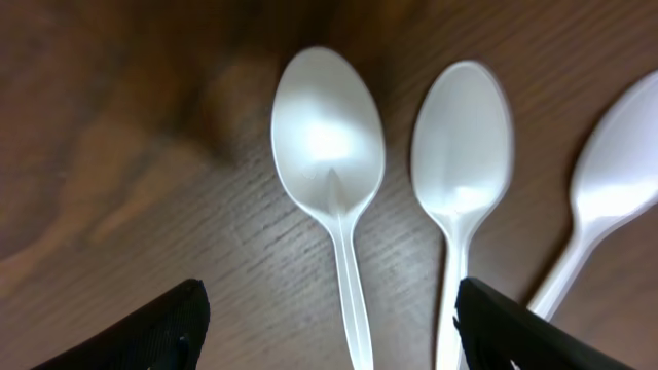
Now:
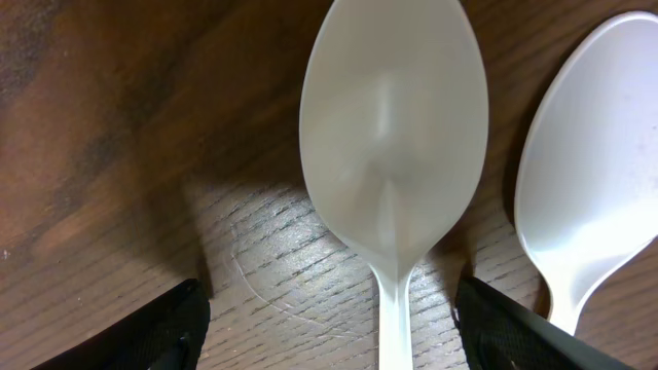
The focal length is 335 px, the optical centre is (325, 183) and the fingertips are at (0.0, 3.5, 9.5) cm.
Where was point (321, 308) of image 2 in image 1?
[297, 263]
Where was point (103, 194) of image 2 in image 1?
[141, 193]
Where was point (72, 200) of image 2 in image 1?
[119, 199]
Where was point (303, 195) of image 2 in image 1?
[278, 183]
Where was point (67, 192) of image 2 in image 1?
[116, 193]
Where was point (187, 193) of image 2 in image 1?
[199, 187]
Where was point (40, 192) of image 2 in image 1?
[97, 195]
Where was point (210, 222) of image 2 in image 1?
[215, 206]
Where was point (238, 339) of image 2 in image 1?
[238, 293]
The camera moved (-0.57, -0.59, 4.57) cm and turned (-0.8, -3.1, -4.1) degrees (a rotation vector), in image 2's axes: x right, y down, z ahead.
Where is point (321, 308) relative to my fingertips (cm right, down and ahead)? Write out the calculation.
Match in image 1: (297, 263)
Lens distortion: small
Corrected for the turn = (297, 263) rotated by (0.8, 3.1, 4.1) degrees = (310, 256)
Disparity in y = 256 - 308 = -52 px
Pixels from centre = 256 - 183 = 73 px
Depth = (focal length * move down - pixels from centre * move ahead) / disparity = (335 * (-0.59) - 73 * 4.57) / (-52) = (-197.65 - 333.61) / (-52) = -531.26 / (-52) = 10.2 cm
Right of the camera = (x - centre x) * depth / focal length = (321 - 325) * 10.2 / 335 = -0.1 cm
Down from the camera = (y - centre y) * depth / focal length = (308 - 183) * 10.2 / 335 = 3.8 cm
From the fingertips = (right, down, depth) - fingertips = (-0.1, 3.8, 10.2) - (0.0, 3.5, 9.5) = (-0.1, 0.3, 0.7) cm
Is that point where the fingertips would close? maybe
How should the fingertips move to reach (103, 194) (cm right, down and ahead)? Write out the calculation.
Match in image 1: (141, 193)
Lens distortion: small
Corrected for the turn = (141, 193) rotated by (0.8, 3.1, 4.1) degrees = (164, 176)
Disparity in x = 164 - 103 = 61 px
Pixels from centre = 164 - 325 = -161 px
Depth = (focal length * move right - pixels from centre * move ahead) / disparity = (335 * (-0.57) - (-161) * 4.57) / 61 = (-190.95 - (-735.77)) / 61 = 544.82 / 61 = 8.9 cm
Right of the camera = (x - centre x) * depth / focal length = (103 - 325) * 8.9 / 335 = -5.9 cm
Down from the camera = (y - centre y) * depth / focal length = (194 - 183) * 8.9 / 335 = 0.3 cm
From the fingertips = (right, down, depth) - fingertips = (-5.9, 0.3, 8.9) - (0.0, 3.5, 9.5) = (-5.9, -3.2, -0.6) cm
Is that point where the fingertips would close? no
